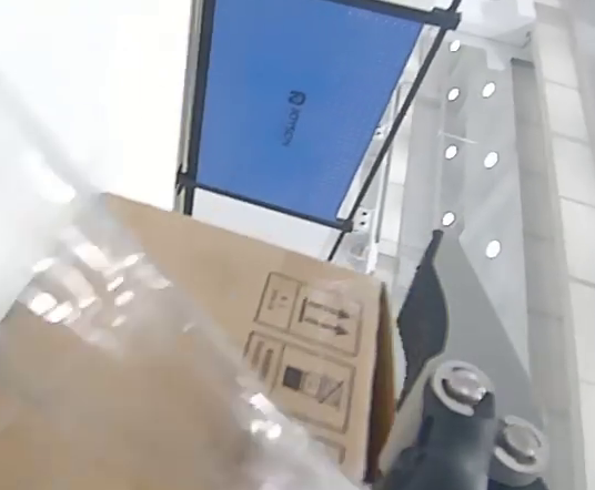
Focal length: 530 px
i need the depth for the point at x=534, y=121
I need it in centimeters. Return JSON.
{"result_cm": 1108.3}
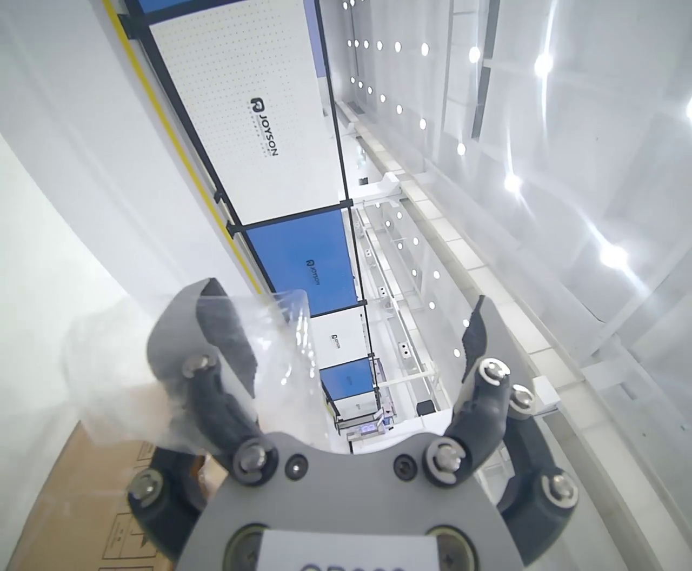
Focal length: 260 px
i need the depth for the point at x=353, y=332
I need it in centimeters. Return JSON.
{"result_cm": 380.4}
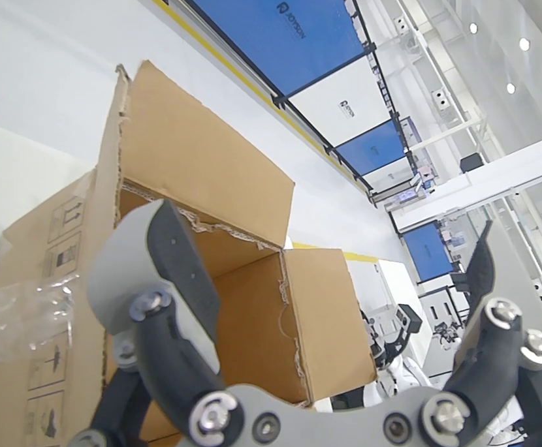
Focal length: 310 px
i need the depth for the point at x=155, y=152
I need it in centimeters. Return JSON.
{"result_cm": 32.7}
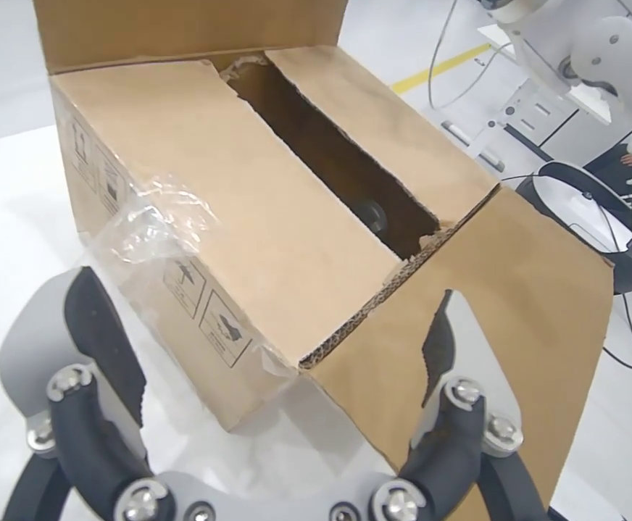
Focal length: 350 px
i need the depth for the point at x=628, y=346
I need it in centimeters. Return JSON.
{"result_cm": 181.6}
